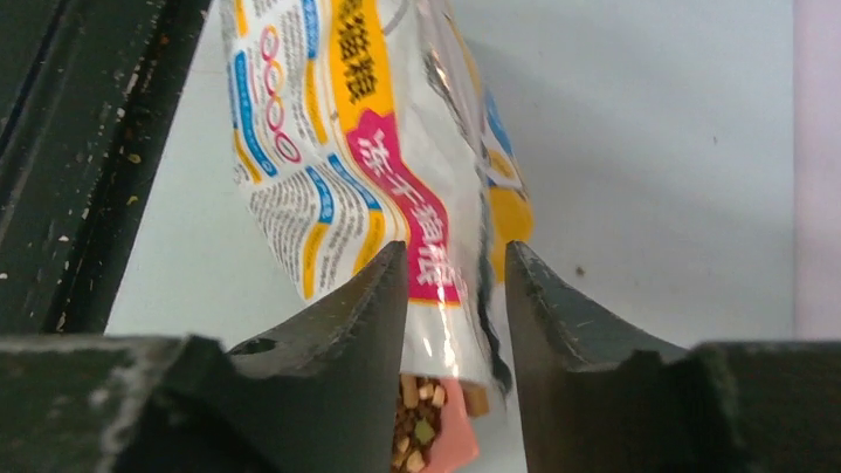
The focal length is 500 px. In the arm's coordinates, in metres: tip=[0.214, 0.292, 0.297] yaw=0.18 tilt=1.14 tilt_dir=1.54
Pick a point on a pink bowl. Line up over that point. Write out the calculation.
Pink bowl: at (455, 417)
Where the gripper would land: (307, 281)
Offset right in the image ≈ 0.106 m
Offset up in the image ≈ -0.100 m
Image right, in the arm's axes = (cos(yaw), sin(yaw)) = (cos(0.18), sin(0.18)) = (0.984, 0.179)
Image up, in the arm's axes = (-sin(yaw), cos(yaw)) = (-0.179, 0.984)
Move = offset right * image right + offset up * image up = 0.106 * (0.984, 0.179) + (-0.100) * (-0.179, 0.984) = (0.122, -0.079) m
New position = tip + move = (0.214, 0.292) + (0.122, -0.079) = (0.336, 0.213) m
Length of the move = sqrt(0.122^2 + (-0.079)^2) = 0.145 m
Lined up already (within 0.02 m)? 0.145 >= 0.02, so no
